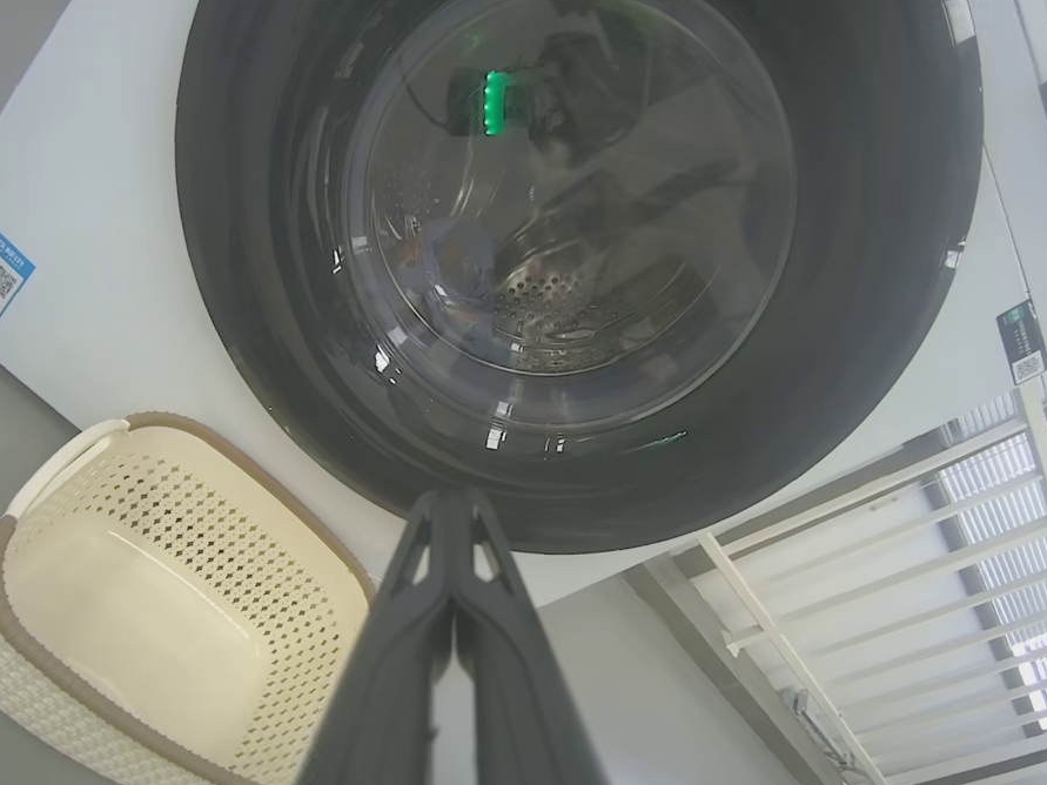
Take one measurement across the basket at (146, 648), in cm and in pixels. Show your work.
Actual size ~ 23.7 cm
Opposite edges: (88, 765), (243, 455)
Apparent size = sqrt((243 - 88)**2 + (765 - 455)**2) = 347 px
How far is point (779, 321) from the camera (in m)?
0.363
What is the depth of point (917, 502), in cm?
140.6
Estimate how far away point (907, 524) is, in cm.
139.1
